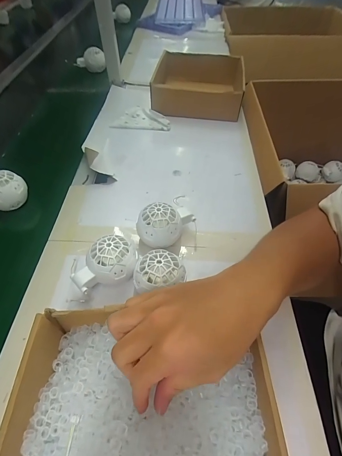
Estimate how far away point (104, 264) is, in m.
0.309
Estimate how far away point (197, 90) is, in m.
0.608
